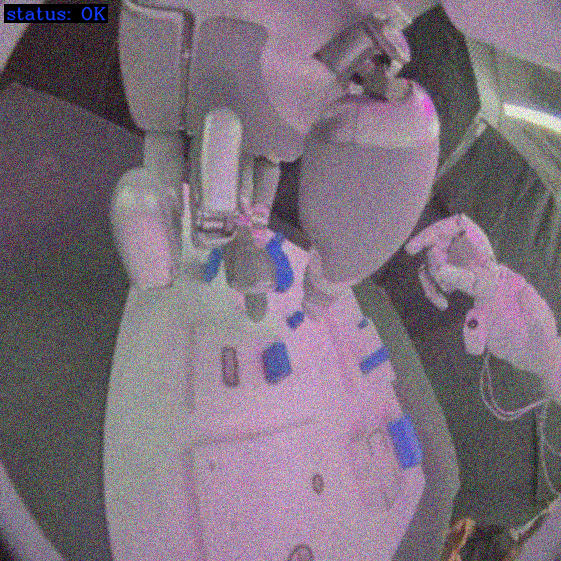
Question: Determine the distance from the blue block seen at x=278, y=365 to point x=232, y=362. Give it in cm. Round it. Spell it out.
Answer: three centimetres

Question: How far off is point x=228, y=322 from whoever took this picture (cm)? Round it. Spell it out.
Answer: fifteen centimetres

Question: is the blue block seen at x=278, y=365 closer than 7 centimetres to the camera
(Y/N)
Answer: N

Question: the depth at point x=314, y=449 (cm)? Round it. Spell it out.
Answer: thirteen centimetres

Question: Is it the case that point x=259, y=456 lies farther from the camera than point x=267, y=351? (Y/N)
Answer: N

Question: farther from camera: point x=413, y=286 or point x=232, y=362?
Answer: point x=413, y=286

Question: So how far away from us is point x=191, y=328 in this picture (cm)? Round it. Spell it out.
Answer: thirteen centimetres

